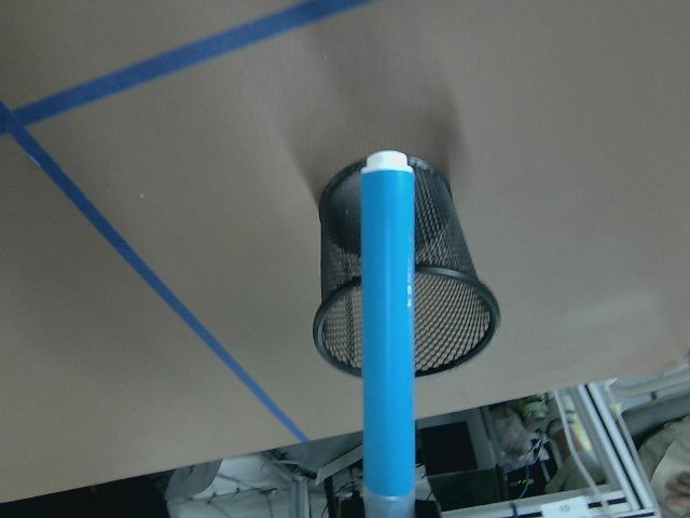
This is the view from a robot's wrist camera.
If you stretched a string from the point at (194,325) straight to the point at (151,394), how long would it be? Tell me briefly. Looks like 111 millimetres.
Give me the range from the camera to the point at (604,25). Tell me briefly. 244 millimetres, roughly.
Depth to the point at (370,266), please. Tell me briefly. Roughly 136 millimetres from the viewpoint.
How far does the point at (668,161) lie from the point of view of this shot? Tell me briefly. Roughly 301 millimetres from the viewpoint.
